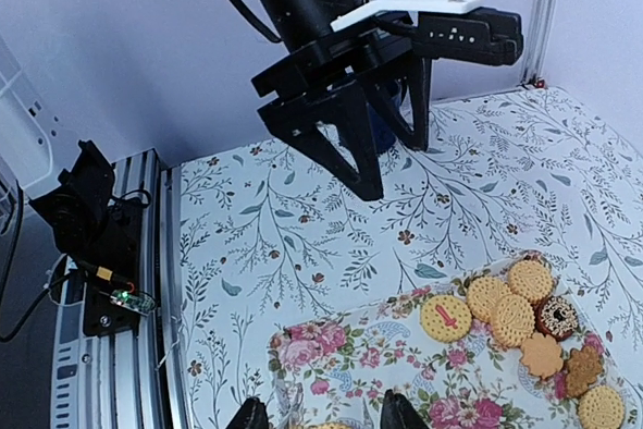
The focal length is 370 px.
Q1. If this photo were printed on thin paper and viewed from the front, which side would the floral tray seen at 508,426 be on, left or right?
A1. right

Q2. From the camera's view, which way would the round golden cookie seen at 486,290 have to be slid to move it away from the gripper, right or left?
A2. right

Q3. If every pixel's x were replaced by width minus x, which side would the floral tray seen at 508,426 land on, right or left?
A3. left

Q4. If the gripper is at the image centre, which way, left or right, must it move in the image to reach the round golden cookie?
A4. right

